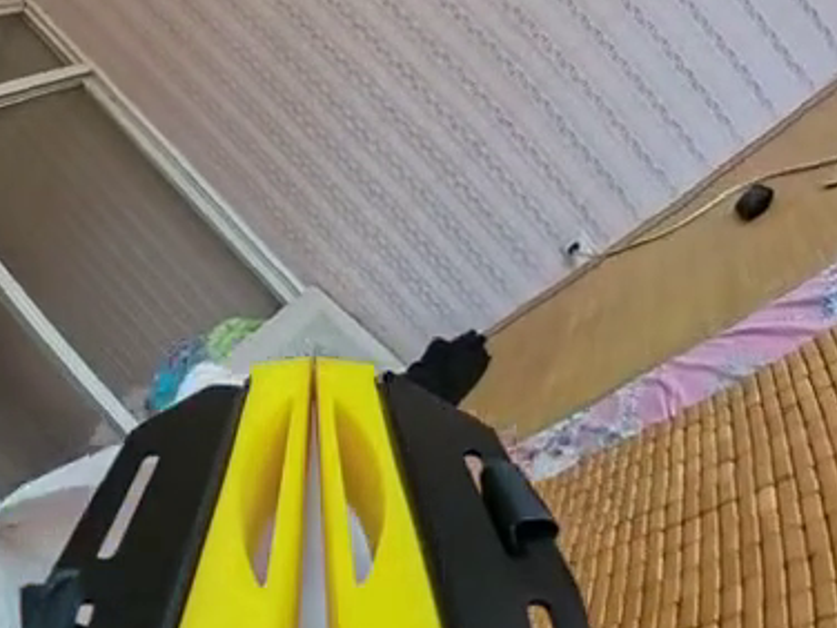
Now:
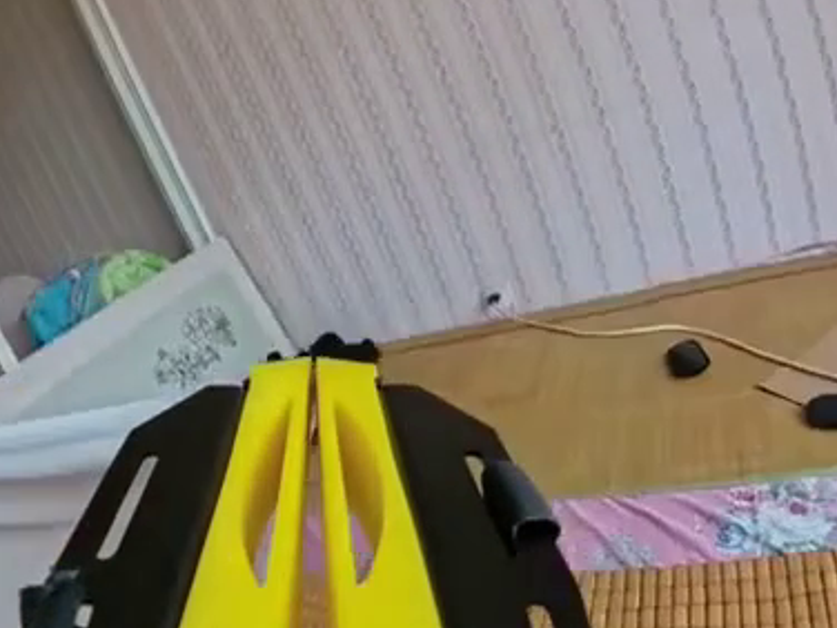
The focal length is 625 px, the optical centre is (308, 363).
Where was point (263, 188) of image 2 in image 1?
[333, 228]
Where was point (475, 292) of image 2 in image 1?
[555, 249]
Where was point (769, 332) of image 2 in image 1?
[820, 145]
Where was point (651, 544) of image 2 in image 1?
[759, 350]
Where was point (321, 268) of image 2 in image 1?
[408, 282]
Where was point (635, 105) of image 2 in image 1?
[623, 13]
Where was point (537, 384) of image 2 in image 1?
[626, 291]
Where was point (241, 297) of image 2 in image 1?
[342, 332]
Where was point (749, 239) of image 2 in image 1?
[782, 89]
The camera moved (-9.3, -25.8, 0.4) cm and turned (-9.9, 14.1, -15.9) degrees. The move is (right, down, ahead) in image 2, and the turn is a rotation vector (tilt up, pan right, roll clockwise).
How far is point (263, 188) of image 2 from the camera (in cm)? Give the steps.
Same point in image 1: (333, 228)
Lens distortion: small
Without the rotation = (333, 228) rotated by (9.9, -14.1, 15.9) degrees = (231, 99)
Disparity in y = 99 − 188 = -89 px
Pixels from centre = 99 − 363 = -264 px
Depth = (focal length × move down − pixels from centre × move ahead) ÷ disparity = (625 × (-25.8) − (-264) × 0.4) ÷ (-89) = (-16125 − (-105.6)) ÷ (-89) = -16019.4 ÷ (-89) = 180.0 cm
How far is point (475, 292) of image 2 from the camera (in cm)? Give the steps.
Same point in image 1: (555, 249)
Lens distortion: too large to triangulate
Estimated depth ≈ 170.1 cm
